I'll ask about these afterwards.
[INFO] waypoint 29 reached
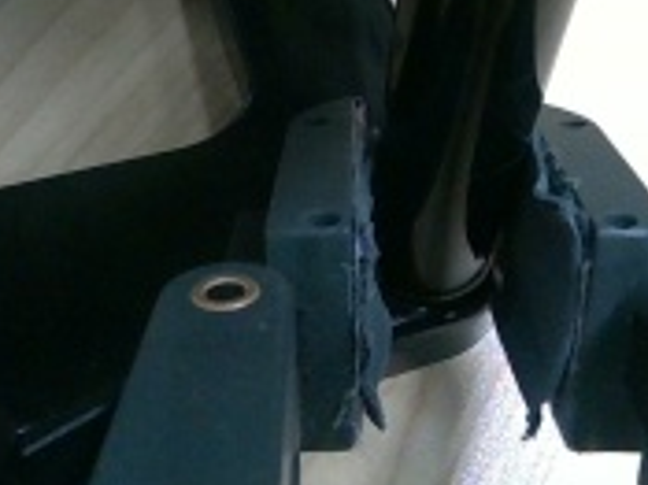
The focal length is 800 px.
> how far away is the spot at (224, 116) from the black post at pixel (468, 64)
68 mm
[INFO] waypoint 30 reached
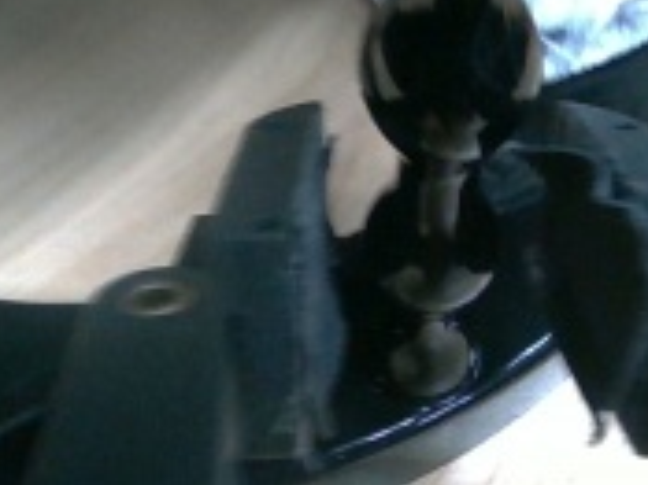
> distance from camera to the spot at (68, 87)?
173 mm
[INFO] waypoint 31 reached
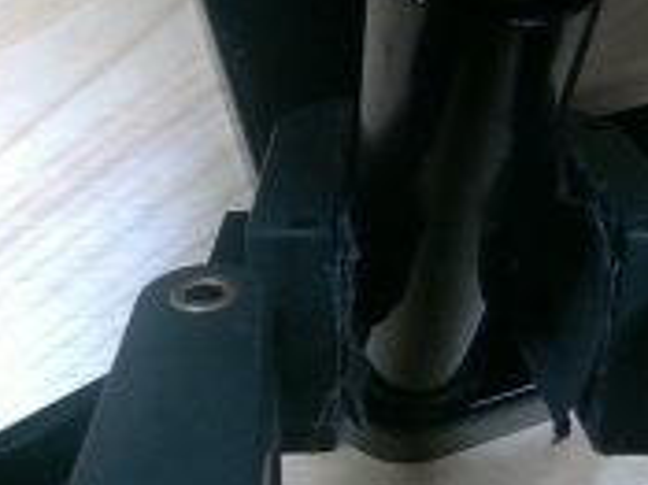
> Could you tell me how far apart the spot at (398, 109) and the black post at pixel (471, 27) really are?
13 mm
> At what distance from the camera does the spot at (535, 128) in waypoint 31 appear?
72 mm
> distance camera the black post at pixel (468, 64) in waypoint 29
74 mm
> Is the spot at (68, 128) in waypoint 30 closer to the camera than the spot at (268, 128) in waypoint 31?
no
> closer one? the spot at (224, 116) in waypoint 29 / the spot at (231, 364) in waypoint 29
the spot at (231, 364) in waypoint 29
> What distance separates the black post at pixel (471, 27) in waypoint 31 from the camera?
63 mm
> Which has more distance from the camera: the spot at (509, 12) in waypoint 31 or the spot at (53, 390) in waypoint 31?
the spot at (53, 390) in waypoint 31
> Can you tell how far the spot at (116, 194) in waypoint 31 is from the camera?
133 mm
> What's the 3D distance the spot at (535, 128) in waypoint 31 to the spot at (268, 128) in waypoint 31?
67 mm
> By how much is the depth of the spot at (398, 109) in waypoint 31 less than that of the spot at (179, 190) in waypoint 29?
43 mm
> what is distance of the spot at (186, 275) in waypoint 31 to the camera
78 mm
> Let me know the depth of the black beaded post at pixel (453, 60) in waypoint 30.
83 mm
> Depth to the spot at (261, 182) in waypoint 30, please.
91 mm
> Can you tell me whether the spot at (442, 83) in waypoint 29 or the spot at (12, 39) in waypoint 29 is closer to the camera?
the spot at (442, 83) in waypoint 29
